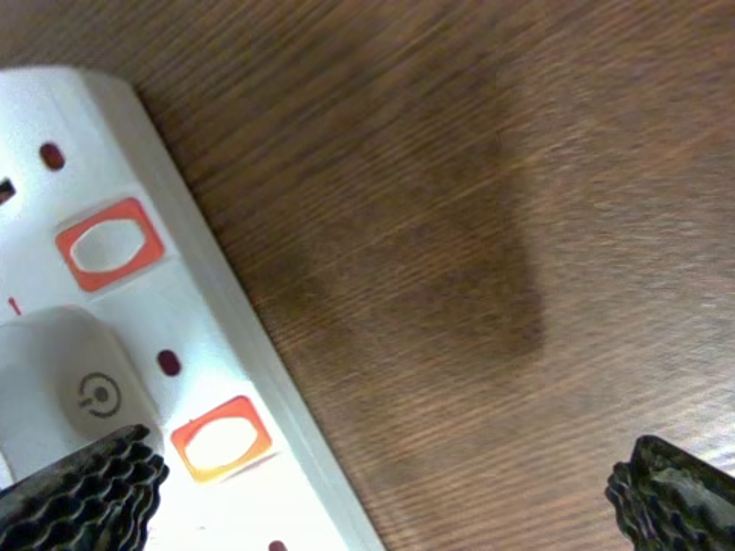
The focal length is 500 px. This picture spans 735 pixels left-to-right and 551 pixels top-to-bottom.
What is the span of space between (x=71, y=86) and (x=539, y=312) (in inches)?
4.89

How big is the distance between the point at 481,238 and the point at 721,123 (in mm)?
58

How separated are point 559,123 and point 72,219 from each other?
11.6 centimetres

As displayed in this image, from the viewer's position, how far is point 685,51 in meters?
0.10

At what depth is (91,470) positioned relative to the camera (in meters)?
0.08

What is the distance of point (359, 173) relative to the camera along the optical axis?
126mm

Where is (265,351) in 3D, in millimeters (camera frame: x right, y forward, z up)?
(-27, 135, -20)

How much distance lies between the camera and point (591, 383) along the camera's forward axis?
0.401 ft

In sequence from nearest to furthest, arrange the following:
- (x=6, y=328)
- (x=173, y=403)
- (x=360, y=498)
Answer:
(x=6, y=328)
(x=173, y=403)
(x=360, y=498)

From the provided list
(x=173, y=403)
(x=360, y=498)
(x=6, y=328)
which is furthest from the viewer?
(x=360, y=498)

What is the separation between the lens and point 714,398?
0.379ft

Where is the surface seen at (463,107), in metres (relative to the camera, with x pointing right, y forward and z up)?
(0.023, 0.117, 0.040)

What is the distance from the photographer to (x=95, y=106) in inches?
4.70

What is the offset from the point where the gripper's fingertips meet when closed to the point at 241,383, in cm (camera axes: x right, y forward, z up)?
(-3.6, 2.8, 0.8)

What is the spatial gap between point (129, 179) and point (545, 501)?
0.13 meters

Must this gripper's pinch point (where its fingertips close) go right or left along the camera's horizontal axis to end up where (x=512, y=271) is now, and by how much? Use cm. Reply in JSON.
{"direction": "right", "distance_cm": 3.1}

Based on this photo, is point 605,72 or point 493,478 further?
point 493,478

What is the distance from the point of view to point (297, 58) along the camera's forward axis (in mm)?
125

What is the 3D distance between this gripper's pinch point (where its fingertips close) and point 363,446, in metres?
0.05

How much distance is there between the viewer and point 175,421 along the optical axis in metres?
0.12

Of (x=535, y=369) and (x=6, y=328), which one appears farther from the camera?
(x=535, y=369)

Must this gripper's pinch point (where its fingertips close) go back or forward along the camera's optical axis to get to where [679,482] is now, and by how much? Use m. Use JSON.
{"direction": "back", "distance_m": 0.020}

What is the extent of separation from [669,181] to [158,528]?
152 millimetres

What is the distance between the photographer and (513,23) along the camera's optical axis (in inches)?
4.36

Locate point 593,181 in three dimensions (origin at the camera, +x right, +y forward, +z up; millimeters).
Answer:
(53, 113, 22)

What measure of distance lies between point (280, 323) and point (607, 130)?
9.6 cm
